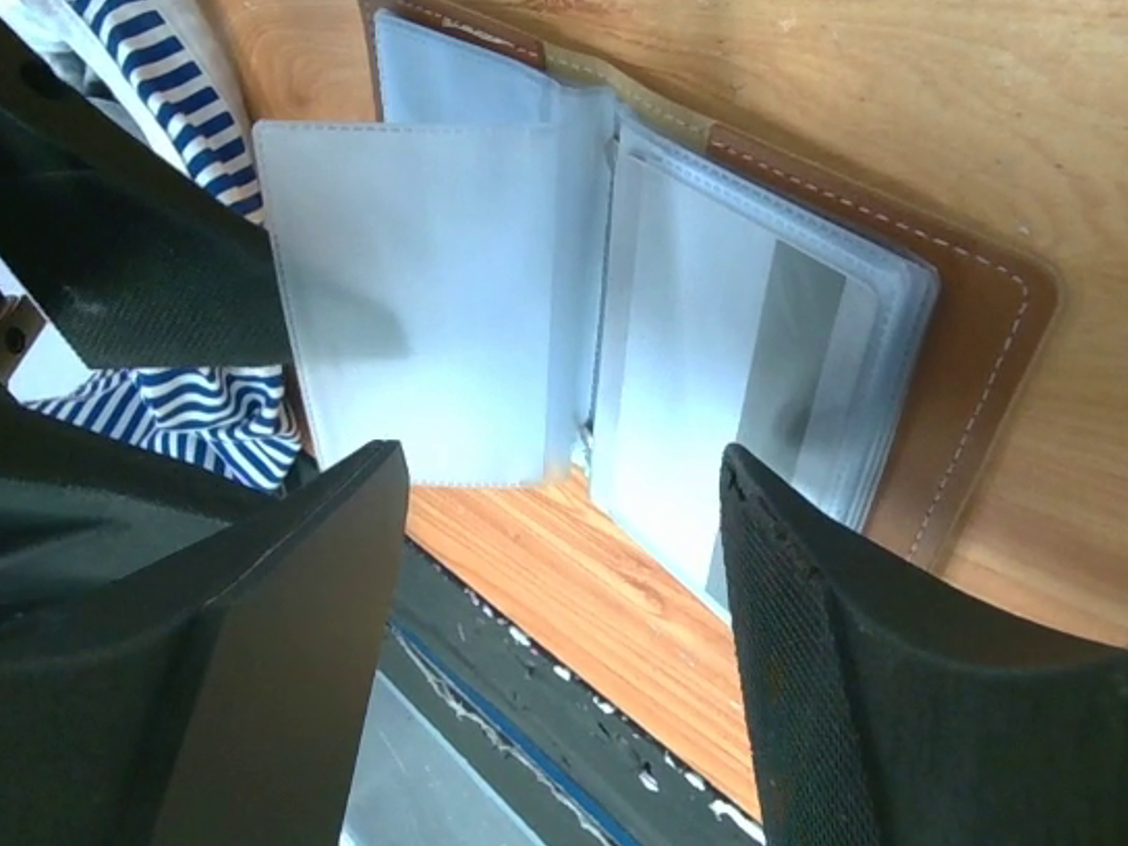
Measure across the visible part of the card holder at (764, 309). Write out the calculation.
Actual span ≈ 12.4 cm
Edge pixels: (268, 186), (985, 460)
Span in the image = √((985 - 268)² + (460 - 186)²) = 768 px
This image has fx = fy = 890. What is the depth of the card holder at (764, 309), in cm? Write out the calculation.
Distance from the camera = focal length × actual span / span in the image = 890 × 12.4 / 768 = 14.4 cm
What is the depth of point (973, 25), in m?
0.111
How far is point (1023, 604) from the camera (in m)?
0.139
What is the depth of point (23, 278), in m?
0.176
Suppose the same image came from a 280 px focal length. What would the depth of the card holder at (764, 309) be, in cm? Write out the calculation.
Distance from the camera = focal length × actual span / span in the image = 280 × 12.4 / 768 = 4.5 cm
